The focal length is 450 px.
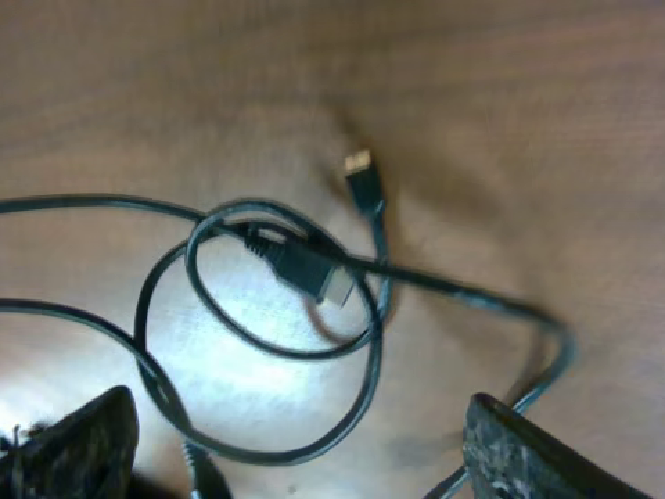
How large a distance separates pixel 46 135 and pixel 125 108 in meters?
0.113

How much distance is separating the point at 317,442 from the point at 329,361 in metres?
0.058

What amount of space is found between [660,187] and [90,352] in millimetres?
431

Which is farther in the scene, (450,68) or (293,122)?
(293,122)

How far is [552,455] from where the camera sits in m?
0.069

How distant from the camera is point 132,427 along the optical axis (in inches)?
3.62

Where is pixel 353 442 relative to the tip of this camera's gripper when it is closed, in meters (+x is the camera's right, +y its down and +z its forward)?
(0.018, 0.077, 0.165)

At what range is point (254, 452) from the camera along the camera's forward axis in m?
0.310

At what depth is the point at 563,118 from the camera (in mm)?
169

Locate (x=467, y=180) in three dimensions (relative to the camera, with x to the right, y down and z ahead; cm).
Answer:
(5.6, -2.9, 19.2)

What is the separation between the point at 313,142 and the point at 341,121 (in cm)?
1.9

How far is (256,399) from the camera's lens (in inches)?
11.62

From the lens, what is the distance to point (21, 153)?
38.4 centimetres

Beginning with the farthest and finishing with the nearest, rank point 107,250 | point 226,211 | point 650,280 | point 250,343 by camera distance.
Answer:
point 107,250 → point 250,343 → point 226,211 → point 650,280

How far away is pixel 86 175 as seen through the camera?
33.8 cm

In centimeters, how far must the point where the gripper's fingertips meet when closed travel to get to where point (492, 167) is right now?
13.3

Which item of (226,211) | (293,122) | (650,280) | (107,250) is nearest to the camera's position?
(650,280)

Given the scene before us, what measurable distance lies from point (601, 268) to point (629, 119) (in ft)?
0.175

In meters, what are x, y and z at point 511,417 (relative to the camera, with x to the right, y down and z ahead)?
(0.031, 0.030, 0.081)

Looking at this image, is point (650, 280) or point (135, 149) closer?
point (650, 280)

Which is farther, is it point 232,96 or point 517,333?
point 232,96

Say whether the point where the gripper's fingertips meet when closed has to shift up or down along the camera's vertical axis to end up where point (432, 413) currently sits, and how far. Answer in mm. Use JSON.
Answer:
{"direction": "down", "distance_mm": 47}

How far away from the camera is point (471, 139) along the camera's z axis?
0.613 feet

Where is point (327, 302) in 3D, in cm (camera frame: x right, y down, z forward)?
(-0.3, 2.9, 24.5)

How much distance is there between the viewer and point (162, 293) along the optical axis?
0.322 metres

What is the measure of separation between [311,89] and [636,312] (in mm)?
166

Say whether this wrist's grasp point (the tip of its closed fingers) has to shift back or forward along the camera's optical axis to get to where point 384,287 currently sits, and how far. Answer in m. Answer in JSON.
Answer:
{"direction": "forward", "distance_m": 0.128}
